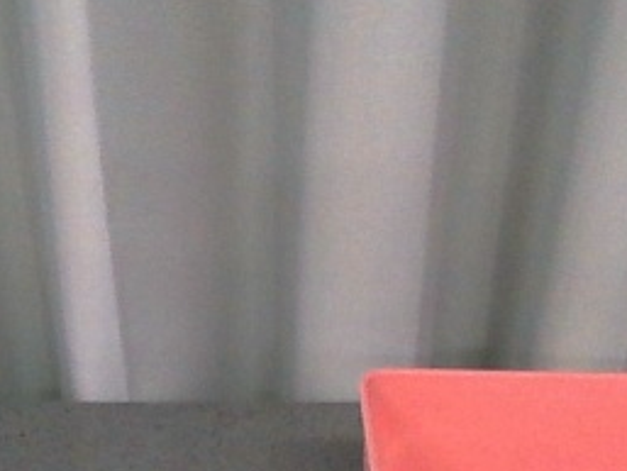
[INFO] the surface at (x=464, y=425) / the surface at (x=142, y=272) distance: 0.232 meters
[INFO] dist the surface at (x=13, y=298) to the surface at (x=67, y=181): 0.128 meters
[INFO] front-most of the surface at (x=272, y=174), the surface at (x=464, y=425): the surface at (x=464, y=425)
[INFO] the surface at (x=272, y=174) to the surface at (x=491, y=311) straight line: 0.192 meters
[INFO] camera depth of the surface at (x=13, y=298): 0.683 meters
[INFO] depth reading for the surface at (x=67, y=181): 0.603 meters
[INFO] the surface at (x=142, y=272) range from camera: 0.632 meters
